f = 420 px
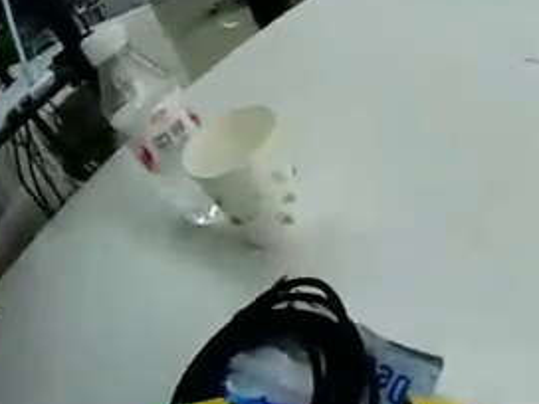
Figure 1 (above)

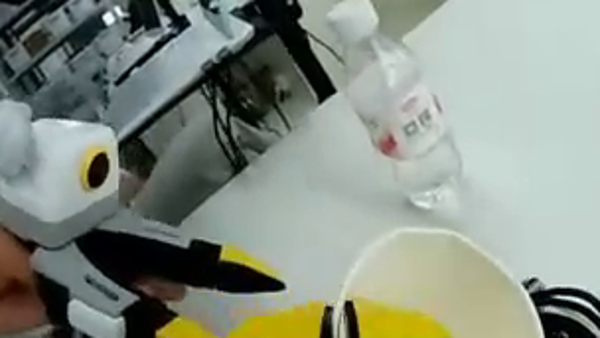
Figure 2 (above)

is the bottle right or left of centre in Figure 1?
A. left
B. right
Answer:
A
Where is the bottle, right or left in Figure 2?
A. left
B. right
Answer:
B
